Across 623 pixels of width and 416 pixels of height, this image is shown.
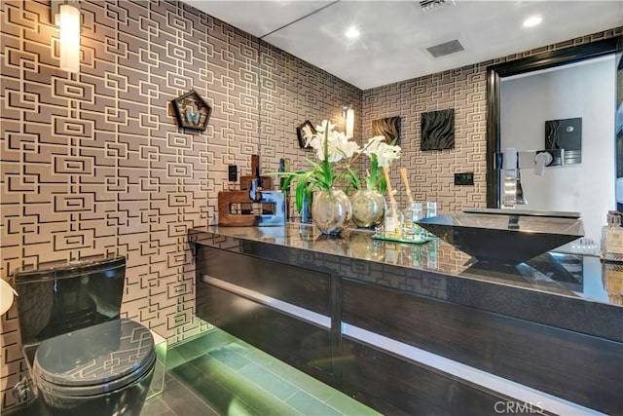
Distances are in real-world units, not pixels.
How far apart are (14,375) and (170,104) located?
150 cm

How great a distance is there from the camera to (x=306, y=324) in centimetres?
128

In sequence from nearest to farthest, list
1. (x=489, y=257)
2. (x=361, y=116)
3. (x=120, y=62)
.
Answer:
1. (x=489, y=257)
2. (x=120, y=62)
3. (x=361, y=116)

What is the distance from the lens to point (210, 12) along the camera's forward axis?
1916 mm

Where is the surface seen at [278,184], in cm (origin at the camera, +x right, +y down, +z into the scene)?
(-26, -18, 235)

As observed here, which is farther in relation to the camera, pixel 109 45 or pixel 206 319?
pixel 206 319

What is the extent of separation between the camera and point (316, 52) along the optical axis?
85.7 inches

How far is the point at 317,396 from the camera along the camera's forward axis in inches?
62.9

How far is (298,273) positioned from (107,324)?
912mm

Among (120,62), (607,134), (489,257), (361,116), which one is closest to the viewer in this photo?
(489,257)

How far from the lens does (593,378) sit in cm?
69

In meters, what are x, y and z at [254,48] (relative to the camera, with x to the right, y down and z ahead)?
(-0.42, -1.18, 2.21)

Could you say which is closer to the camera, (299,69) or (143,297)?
(143,297)

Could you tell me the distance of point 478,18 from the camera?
5.47ft

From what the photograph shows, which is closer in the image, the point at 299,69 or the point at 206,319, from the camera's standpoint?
the point at 206,319

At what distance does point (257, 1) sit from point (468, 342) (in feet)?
6.80

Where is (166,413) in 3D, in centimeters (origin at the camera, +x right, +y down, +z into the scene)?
(-70, 99, 144)

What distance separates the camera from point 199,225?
195cm

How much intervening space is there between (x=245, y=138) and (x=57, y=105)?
1058 millimetres

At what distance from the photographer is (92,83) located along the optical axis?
148 cm

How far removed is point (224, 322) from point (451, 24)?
7.10 feet

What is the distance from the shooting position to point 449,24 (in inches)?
68.7

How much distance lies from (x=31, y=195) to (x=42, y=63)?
0.59 meters
